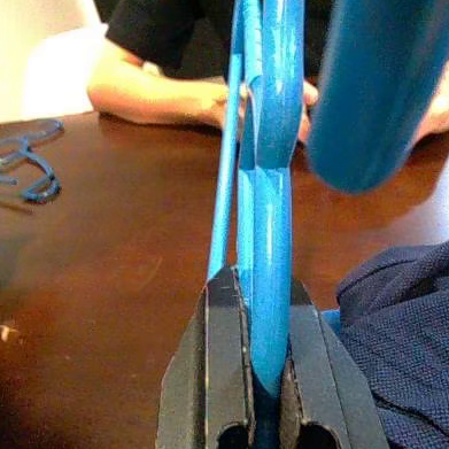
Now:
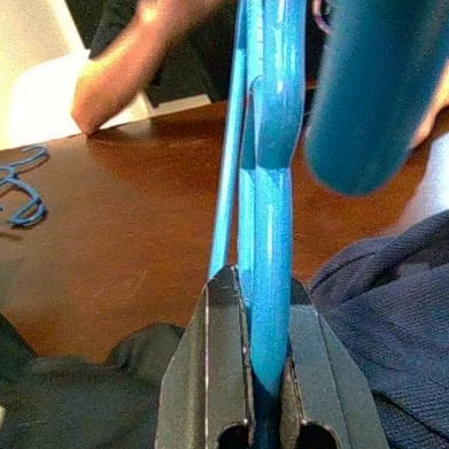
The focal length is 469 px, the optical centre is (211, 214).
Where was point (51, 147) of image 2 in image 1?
[65, 122]
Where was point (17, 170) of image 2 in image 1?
[31, 143]
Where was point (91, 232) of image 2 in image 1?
[105, 213]
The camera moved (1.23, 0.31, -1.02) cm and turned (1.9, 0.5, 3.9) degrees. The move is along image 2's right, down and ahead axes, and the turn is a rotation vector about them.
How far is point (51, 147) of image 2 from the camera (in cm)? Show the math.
In image 1: (65, 122)
Lens distortion: small
Without the rotation = (65, 122) rotated by (-1.9, -0.5, -3.9) degrees = (56, 148)
Shift in x = 56 − 51 = 5 px, too small to triangulate
Depth by eye ≈ 70.8 cm
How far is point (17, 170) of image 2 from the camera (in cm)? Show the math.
In image 1: (31, 143)
Lens distortion: small
Without the rotation = (31, 143) rotated by (-1.9, -0.5, -3.9) degrees = (23, 171)
Shift in x = 23 − 17 = 6 px, too small to triangulate
Depth by eye ≈ 66.1 cm
